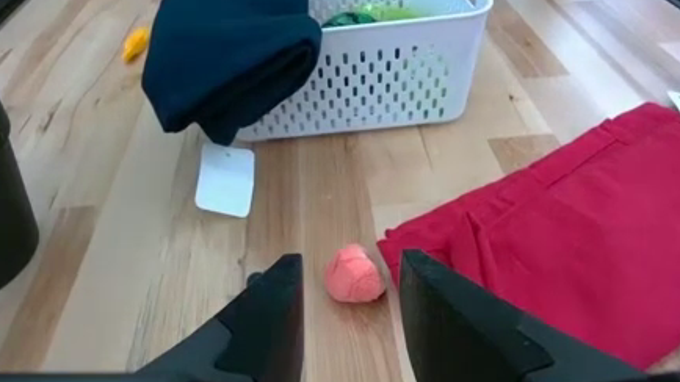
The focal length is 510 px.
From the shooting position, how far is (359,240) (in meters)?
0.30

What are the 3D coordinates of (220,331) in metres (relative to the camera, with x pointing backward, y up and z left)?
(-0.069, -0.019, 0.017)

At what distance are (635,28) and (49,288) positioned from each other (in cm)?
51.8

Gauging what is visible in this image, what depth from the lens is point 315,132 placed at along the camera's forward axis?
0.37 meters

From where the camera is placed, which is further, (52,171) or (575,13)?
(575,13)

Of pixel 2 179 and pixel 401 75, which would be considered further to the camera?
pixel 401 75

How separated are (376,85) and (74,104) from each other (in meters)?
0.27

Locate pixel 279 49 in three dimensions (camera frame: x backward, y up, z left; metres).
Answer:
(-0.280, 0.079, 0.034)

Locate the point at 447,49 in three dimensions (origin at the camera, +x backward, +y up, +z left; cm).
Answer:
(-32.9, 9.1, -6.8)

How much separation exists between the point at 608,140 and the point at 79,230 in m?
0.35

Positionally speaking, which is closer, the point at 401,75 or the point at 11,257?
the point at 11,257

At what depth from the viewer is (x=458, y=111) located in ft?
1.22

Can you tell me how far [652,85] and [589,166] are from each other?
0.458 ft

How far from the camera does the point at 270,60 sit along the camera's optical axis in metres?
0.28

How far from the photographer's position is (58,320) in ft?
0.86

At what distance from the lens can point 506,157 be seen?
34.8 centimetres

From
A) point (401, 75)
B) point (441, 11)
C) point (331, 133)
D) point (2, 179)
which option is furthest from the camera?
point (441, 11)

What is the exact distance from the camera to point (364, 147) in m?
0.36

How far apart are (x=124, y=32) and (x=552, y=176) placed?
45.9 cm

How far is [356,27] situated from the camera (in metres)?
0.31

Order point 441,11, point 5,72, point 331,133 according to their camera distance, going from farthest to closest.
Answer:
point 5,72 > point 441,11 > point 331,133

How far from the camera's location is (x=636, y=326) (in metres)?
0.24

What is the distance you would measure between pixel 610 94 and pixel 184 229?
32.9 cm
